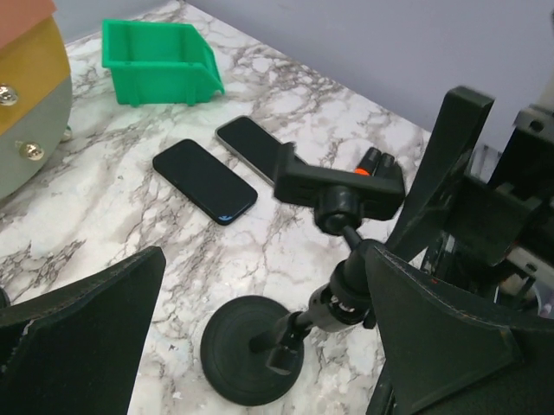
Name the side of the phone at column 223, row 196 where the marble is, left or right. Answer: left
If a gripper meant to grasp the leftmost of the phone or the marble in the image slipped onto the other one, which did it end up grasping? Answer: the phone
